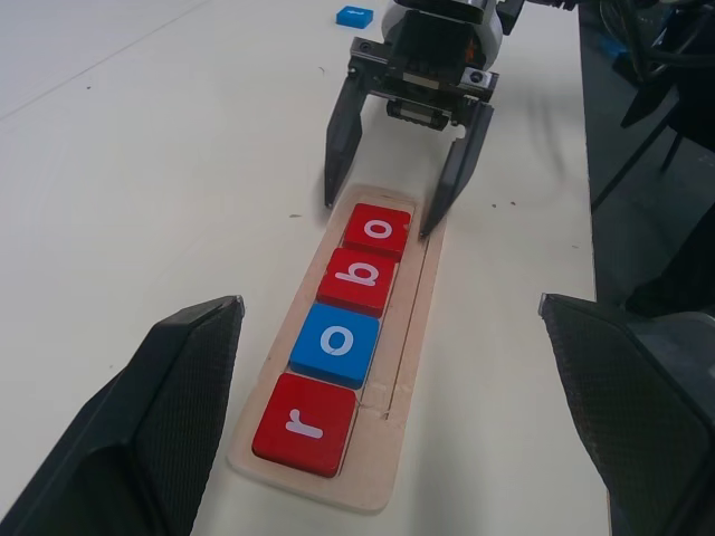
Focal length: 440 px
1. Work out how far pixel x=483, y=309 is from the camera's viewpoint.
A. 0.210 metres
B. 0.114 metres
A
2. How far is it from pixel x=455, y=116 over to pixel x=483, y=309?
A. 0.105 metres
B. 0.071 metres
A
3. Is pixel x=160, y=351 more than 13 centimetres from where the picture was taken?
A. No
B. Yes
A
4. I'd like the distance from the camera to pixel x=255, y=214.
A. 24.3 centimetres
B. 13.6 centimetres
A
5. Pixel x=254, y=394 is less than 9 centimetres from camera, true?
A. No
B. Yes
A
